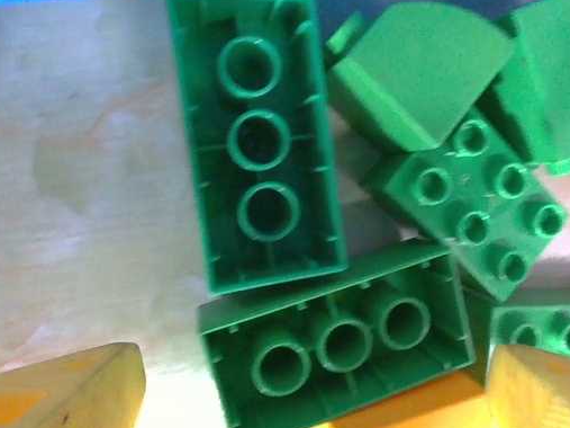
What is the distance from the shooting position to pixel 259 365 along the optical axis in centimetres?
10.3

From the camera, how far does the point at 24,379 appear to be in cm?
7.6

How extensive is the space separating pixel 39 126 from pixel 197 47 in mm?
45

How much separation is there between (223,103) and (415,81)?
0.043m

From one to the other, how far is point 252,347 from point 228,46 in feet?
0.224

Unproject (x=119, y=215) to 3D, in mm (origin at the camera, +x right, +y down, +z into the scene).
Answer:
(-42, 0, 114)

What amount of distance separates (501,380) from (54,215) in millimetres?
109

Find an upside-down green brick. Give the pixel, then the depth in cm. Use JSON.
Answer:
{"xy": [338, 341], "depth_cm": 11.1}

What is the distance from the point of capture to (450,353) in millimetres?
113

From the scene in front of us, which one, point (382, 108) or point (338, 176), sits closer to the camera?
point (382, 108)

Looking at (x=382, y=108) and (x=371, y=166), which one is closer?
(x=382, y=108)

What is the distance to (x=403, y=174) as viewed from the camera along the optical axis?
0.353 ft

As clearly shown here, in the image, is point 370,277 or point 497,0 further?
point 497,0

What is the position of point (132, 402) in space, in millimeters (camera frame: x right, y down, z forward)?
(-31, 38, 93)

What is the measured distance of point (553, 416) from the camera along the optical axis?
0.070 metres

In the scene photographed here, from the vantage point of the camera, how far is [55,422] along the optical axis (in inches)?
2.61

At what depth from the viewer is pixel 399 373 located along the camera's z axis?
4.35 inches

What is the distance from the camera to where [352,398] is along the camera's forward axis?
107 mm
